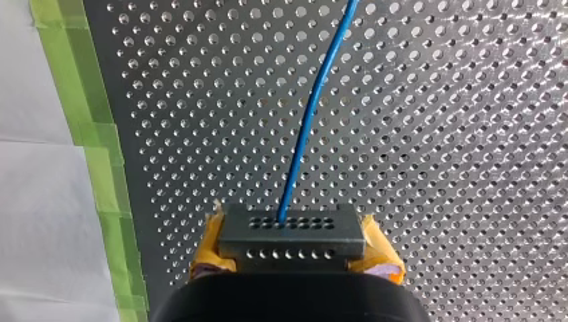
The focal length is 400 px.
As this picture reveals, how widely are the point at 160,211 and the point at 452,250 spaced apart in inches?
13.05

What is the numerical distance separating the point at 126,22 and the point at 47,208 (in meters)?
0.249

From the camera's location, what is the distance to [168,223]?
0.469 m

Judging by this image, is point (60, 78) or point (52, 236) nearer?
point (60, 78)

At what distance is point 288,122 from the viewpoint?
399 mm

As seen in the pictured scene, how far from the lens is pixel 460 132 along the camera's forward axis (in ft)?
1.279

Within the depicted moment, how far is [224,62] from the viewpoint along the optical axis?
0.376 m

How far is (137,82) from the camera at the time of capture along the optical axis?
39.3cm

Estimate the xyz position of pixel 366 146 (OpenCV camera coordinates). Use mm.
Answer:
(81, -25, 404)

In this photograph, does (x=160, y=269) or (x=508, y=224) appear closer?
(x=508, y=224)

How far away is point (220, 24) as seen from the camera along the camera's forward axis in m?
0.361

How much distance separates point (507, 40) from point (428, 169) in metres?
0.134

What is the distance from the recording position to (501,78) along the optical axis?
366mm

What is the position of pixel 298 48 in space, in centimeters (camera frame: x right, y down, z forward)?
(1.1, -11.1, 36.5)

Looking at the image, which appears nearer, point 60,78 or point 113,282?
point 60,78

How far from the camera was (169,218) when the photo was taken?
0.462m

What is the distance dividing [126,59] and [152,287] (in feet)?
0.937

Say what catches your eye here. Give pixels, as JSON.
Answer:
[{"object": "connector", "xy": [292, 234]}]
